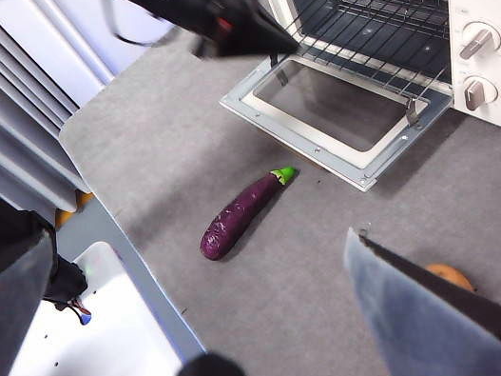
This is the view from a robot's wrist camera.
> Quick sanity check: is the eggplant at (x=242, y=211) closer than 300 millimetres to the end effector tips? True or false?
false
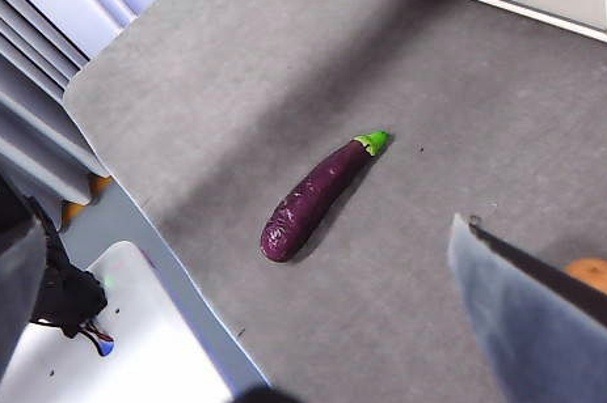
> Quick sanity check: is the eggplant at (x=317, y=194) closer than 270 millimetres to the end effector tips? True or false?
false
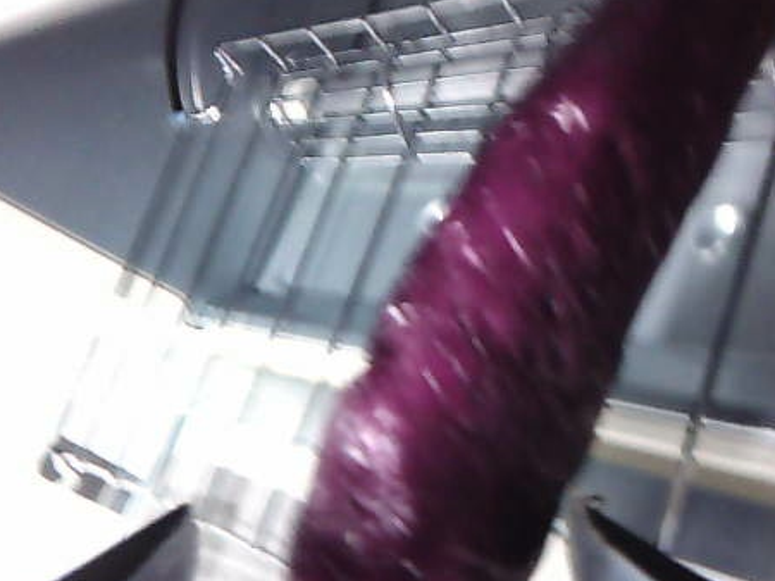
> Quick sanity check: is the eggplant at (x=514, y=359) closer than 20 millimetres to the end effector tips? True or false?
false
